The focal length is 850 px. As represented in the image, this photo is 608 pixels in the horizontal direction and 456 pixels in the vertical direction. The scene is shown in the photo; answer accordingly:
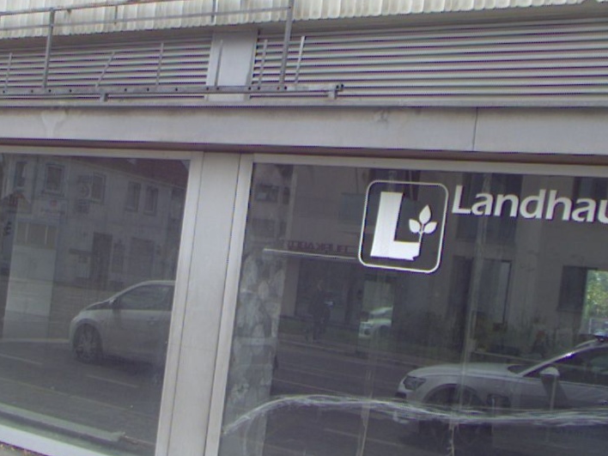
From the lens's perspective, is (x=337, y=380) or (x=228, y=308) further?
(x=337, y=380)

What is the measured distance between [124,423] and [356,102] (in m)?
3.94

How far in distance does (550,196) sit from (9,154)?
162 inches

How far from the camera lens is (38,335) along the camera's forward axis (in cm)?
1444

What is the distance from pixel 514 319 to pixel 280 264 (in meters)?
9.10

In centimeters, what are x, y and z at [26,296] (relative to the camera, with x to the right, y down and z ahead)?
(-655, 155, 1931)

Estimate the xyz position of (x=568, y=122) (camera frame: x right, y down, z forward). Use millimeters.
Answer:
(1285, -490, 4412)

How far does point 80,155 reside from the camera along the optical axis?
6.25 meters

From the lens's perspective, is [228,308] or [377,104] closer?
[377,104]

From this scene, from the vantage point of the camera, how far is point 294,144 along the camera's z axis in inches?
200

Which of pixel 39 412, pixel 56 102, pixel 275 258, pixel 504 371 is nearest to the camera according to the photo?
pixel 275 258

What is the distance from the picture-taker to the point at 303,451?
7.24 m

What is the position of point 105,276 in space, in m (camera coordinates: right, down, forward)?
(-2.98, 0.69, 12.44)

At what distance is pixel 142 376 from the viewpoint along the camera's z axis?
35.6 feet

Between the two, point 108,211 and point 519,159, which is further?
point 108,211

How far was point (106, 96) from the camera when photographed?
5.90 meters

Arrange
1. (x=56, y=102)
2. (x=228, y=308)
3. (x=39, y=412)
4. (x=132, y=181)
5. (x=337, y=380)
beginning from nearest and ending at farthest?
(x=228, y=308), (x=56, y=102), (x=39, y=412), (x=132, y=181), (x=337, y=380)

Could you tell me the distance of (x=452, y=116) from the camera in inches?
184

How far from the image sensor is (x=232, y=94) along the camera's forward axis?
5491mm

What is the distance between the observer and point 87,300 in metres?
12.5

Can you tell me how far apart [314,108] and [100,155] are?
1914 mm

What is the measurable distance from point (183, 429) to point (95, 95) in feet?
7.65

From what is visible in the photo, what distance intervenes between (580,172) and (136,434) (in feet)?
13.5
